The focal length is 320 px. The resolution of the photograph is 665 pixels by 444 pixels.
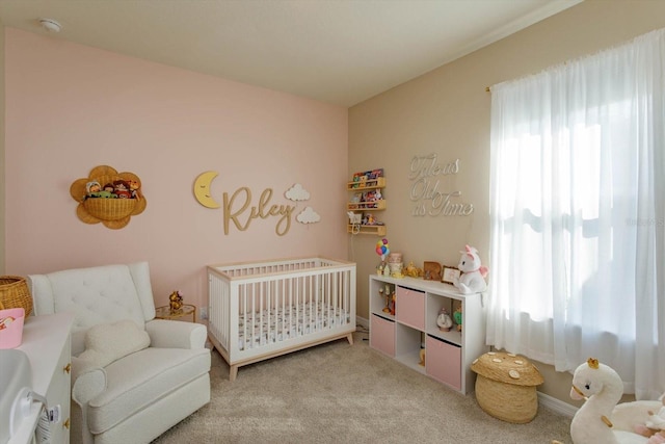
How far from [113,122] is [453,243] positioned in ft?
9.80

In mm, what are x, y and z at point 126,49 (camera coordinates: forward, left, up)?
(2527, 1642, 1373)

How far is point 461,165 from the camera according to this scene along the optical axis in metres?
2.63

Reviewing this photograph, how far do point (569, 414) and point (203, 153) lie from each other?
3.43 metres

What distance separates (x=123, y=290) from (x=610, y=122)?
3280 millimetres

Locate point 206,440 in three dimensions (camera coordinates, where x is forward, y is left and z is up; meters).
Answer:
(1.78, 0.71, -1.22)

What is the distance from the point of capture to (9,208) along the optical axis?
87.9 inches

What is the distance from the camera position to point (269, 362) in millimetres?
2748

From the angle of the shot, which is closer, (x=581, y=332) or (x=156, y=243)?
(x=581, y=332)

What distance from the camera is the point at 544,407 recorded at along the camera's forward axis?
2104mm

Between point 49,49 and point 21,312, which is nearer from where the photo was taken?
point 21,312

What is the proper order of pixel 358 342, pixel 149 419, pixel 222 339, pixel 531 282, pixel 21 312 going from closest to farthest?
pixel 21 312, pixel 149 419, pixel 531 282, pixel 222 339, pixel 358 342

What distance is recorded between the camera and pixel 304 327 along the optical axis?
2.85m

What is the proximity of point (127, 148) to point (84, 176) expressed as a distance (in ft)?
1.25

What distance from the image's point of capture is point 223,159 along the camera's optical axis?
10.2 feet

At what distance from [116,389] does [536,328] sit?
2.49 metres

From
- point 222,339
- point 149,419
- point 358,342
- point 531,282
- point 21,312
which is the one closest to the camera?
point 21,312

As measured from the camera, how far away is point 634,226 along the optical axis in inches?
66.7

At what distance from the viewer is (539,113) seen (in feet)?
6.84

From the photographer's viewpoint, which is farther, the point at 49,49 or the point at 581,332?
the point at 49,49

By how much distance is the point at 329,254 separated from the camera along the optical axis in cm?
383

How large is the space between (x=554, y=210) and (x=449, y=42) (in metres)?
1.46

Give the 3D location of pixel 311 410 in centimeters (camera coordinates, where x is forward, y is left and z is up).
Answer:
(206, 14, -122)
